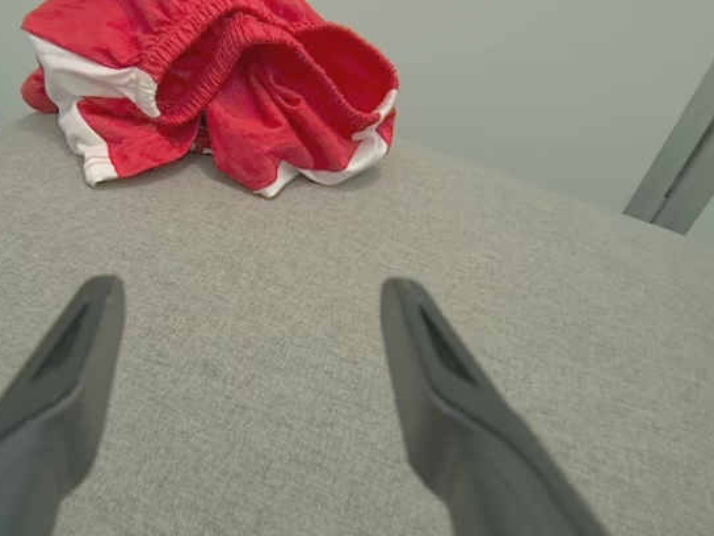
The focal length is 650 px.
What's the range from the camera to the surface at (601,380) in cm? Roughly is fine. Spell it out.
thirty-two centimetres
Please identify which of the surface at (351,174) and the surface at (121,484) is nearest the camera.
the surface at (121,484)
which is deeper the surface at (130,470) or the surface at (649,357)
the surface at (649,357)
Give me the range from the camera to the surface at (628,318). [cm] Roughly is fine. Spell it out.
thirty-seven centimetres
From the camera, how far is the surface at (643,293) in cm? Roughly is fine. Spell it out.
forty centimetres
